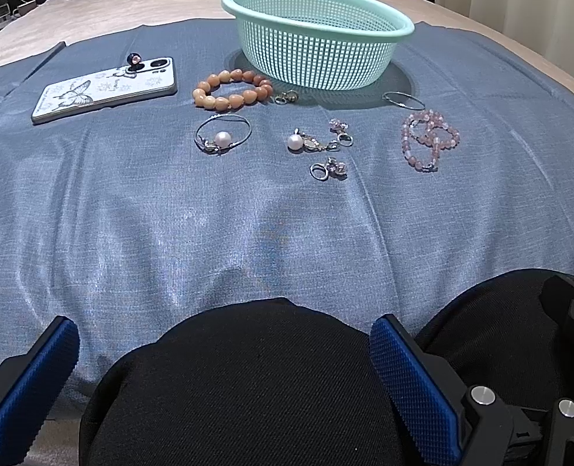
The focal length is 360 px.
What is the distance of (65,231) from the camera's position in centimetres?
20.0

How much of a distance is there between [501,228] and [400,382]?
0.634 feet

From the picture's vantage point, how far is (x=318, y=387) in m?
0.109

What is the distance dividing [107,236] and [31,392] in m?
0.151

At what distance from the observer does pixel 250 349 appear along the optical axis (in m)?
0.119

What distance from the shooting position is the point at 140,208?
0.216 metres

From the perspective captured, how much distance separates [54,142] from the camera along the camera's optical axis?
253mm

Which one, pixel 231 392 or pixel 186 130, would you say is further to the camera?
pixel 186 130

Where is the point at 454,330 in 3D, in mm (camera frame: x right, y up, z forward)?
(84, -47, 159)

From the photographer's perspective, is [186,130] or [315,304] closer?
[315,304]

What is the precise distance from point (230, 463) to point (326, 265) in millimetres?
135

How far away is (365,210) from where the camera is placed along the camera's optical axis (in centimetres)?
22.8

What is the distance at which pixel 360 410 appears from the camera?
0.101 m

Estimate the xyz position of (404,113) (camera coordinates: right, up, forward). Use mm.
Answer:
(116, 111, 319)

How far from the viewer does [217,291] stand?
18.9 centimetres

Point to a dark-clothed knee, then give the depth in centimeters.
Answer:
(247, 428), 9.1 centimeters

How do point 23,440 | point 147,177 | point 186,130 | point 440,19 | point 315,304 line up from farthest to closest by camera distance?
point 440,19 → point 186,130 → point 147,177 → point 315,304 → point 23,440

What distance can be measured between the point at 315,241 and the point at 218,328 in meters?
0.097
